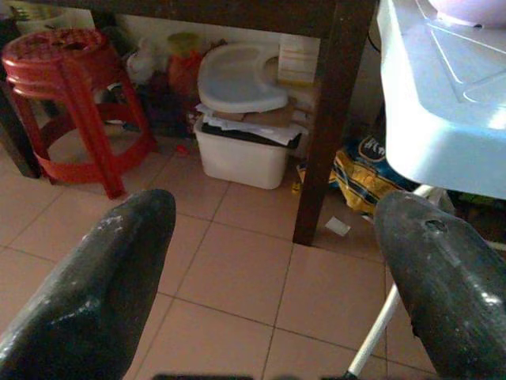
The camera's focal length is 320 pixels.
Is the red plastic stool at column 62, row 65's width bigger than 700 mm? (Y/N)
N
What would the red plastic stool at column 62, row 65 measure tip to tip, in mm? Just the number.
530
How far does the camera sit from the white bin at column 247, row 162, in mm? Just the number.
1067
